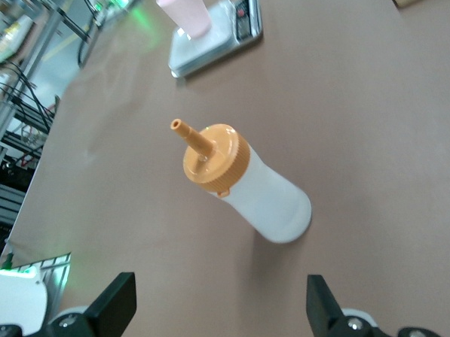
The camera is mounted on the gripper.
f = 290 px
1. Should the gripper move down or up in the image to line up with the orange nozzle near (203, 146)?
Options: down | up
up
2. What is the camera-frame offset (left/right, up/down, forward/back) of the bottle near (221, 163) relative to the orange nozzle near (203, 146)? Report lengths in millimeters. Roughly is fine.
Right by 14 millimetres; down by 13 millimetres; back by 4 millimetres.
